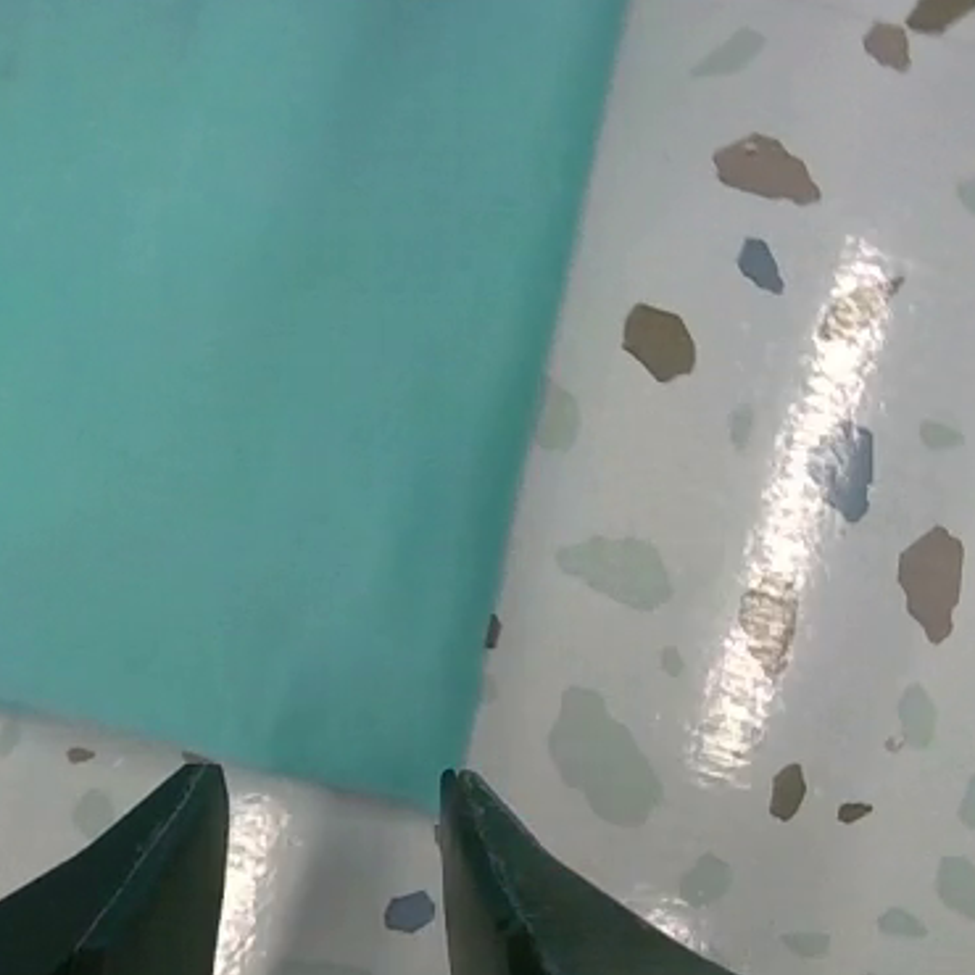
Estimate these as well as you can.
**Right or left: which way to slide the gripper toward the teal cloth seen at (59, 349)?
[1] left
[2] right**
1

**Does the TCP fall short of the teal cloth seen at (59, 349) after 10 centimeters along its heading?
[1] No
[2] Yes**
1

